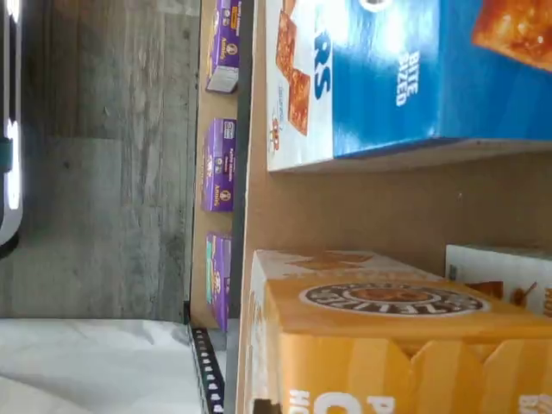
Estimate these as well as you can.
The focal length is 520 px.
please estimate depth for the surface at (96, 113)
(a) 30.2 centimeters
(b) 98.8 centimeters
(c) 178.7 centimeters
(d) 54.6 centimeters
b
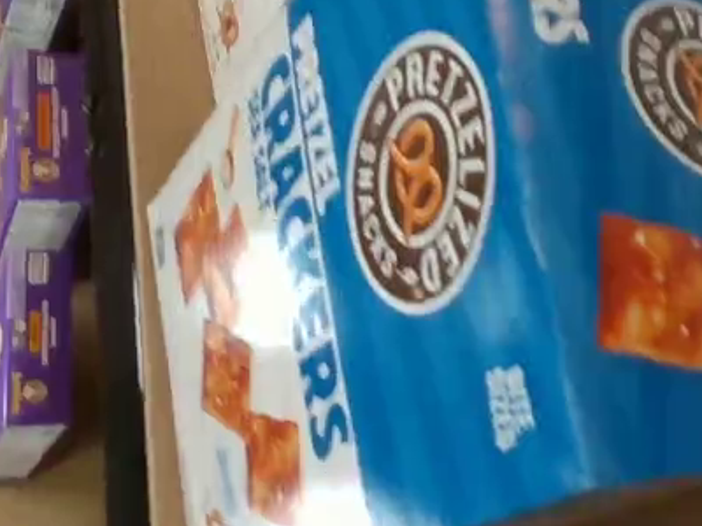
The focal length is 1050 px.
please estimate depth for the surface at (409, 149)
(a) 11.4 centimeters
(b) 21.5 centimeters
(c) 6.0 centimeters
b
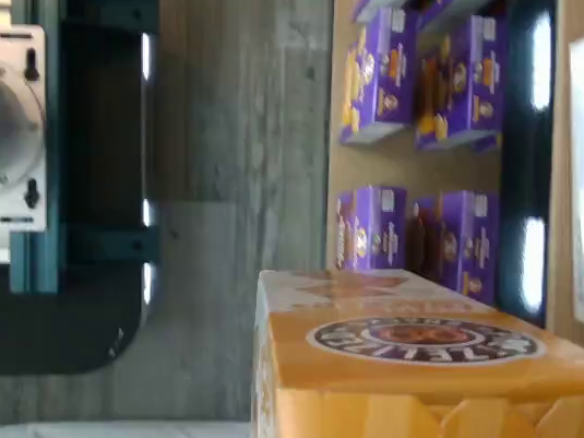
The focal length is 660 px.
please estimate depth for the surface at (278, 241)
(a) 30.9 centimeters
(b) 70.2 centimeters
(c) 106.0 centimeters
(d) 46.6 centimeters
c
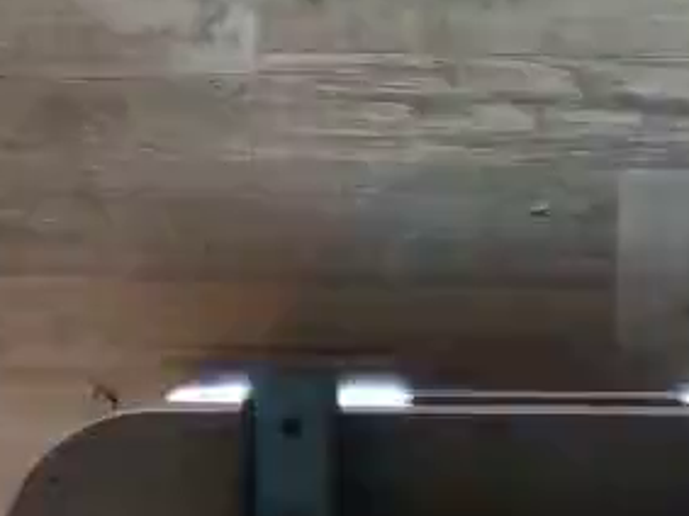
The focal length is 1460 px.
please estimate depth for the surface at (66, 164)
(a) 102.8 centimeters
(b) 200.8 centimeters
a
